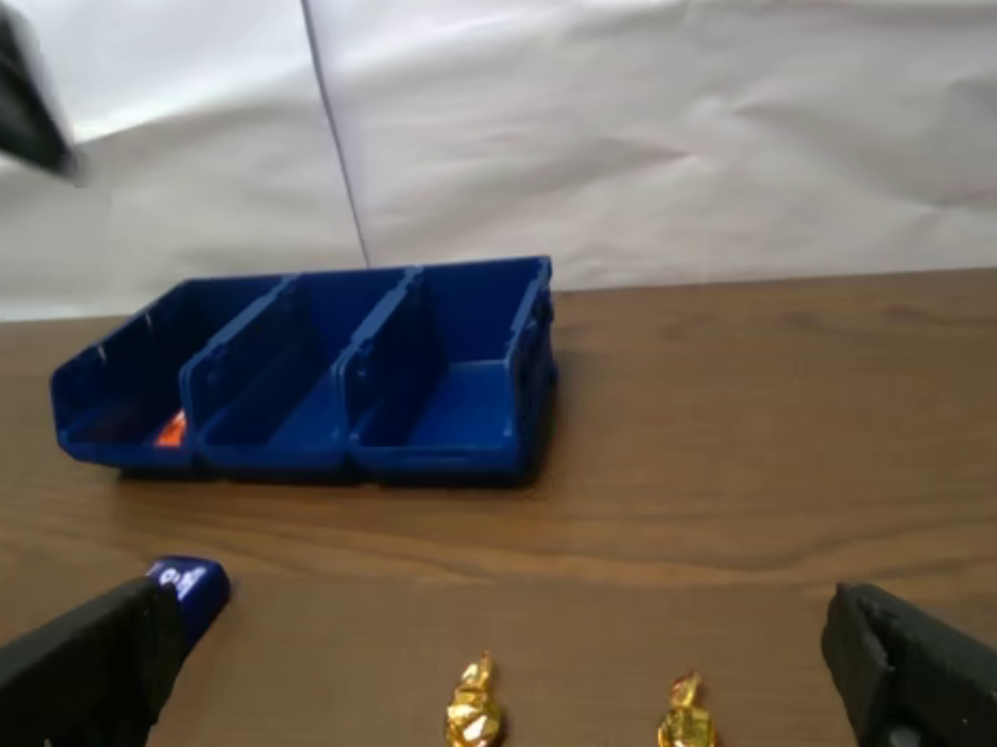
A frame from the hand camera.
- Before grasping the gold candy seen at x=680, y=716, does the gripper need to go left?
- No
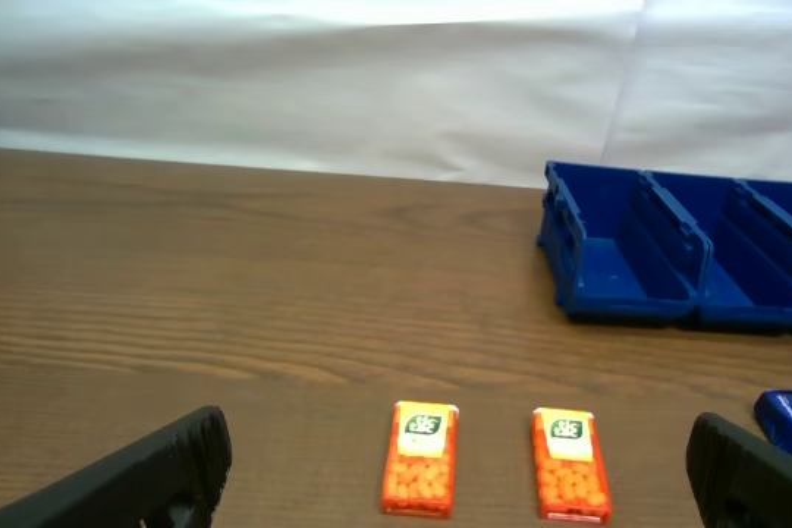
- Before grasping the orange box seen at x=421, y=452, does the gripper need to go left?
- Yes
